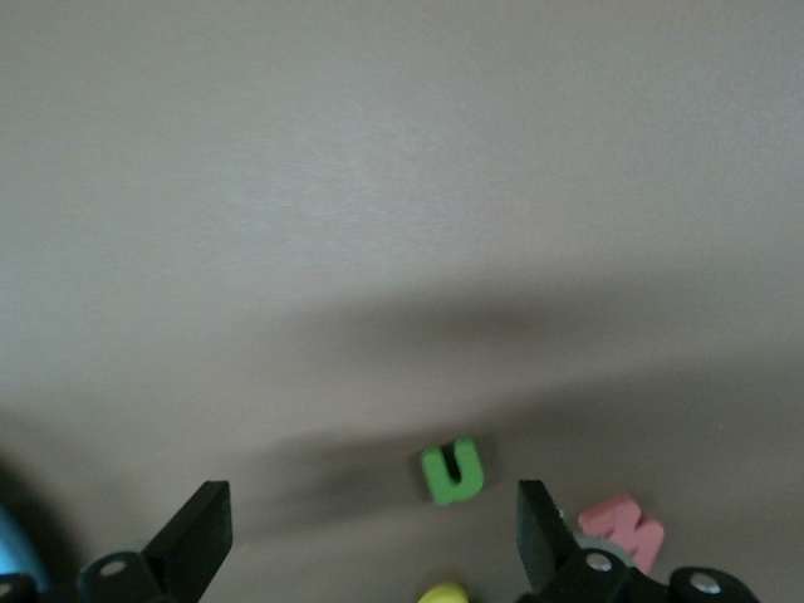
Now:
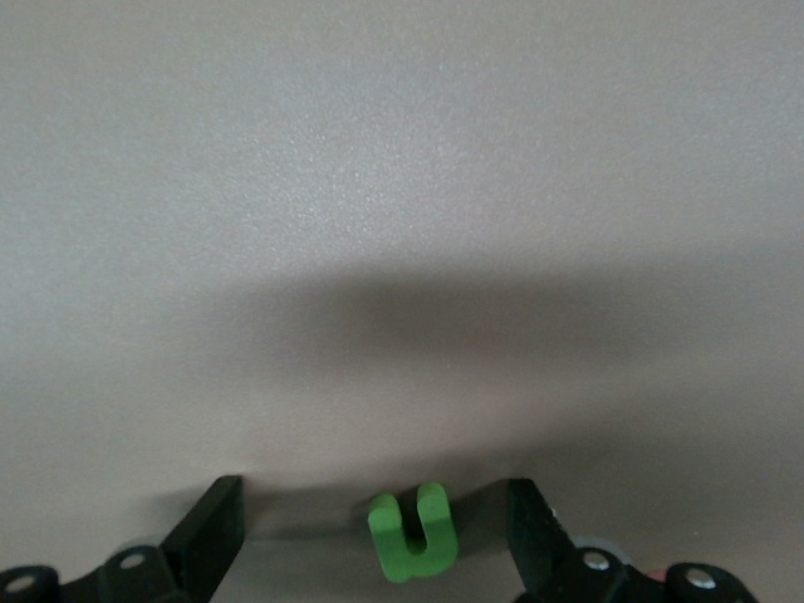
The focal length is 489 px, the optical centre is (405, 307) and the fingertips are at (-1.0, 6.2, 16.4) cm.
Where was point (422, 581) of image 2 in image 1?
[460, 503]
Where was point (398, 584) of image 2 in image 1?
[443, 507]
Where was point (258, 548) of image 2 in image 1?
[336, 486]
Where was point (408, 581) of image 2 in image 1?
[450, 504]
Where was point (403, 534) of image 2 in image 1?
[446, 472]
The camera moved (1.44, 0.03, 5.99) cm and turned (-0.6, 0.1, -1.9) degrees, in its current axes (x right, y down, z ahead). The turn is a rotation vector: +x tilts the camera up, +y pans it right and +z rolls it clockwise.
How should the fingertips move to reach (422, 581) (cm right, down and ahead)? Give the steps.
Match in image 1: (460, 503)
Lens distortion: small
Corrected for the turn = (460, 503) rotated by (0.6, -0.1, 1.9) degrees = (452, 499)
Disparity in y = 499 - 581 = -82 px
Pixels from centre = 499 - 307 = 192 px
Depth = (focal length × move down - pixels from centre × move ahead) / disparity = (489 × 0.03 - 192 × 5.99) / (-82) = (14.67 - 1150.08) / (-82) = -1135.41 / (-82) = 13.8 cm
Right of the camera = (x - centre x) × depth / focal length = (422 - 405) × 13.8 / 489 = 0.5 cm
Down from the camera = (y - centre y) × depth / focal length = (581 - 307) × 13.8 / 489 = 7.7 cm
From the fingertips = (right, down, depth) - fingertips = (0.5, 7.7, 13.8) - (-1.0, 6.2, 16.4) = (1.5, 1.5, -2.6) cm
Between the fingers? maybe
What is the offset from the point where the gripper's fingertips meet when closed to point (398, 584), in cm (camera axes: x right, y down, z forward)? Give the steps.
Match in image 1: (443, 507)
Lens distortion: small
Corrected for the turn = (443, 507) rotated by (0.6, -0.1, 1.9) degrees = (435, 502)
Disparity in y = 502 - 584 = -82 px
Pixels from centre = 502 - 307 = 195 px
Depth = (focal length × move down - pixels from centre × move ahead) / disparity = (489 × 0.03 - 195 × 5.99) / (-82) = (14.67 - 1168.05) / (-82) = -1153.38 / (-82) = 14.1 cm
Right of the camera = (x - centre x) × depth / focal length = (398 - 405) × 14.1 / 489 = -0.2 cm
Down from the camera = (y - centre y) × depth / focal length = (584 - 307) × 14.1 / 489 = 8.0 cm
From the fingertips = (right, down, depth) - fingertips = (-0.2, 8.0, 14.1) - (-1.0, 6.2, 16.4) = (0.8, 1.8, -2.3) cm
Between the fingers? maybe
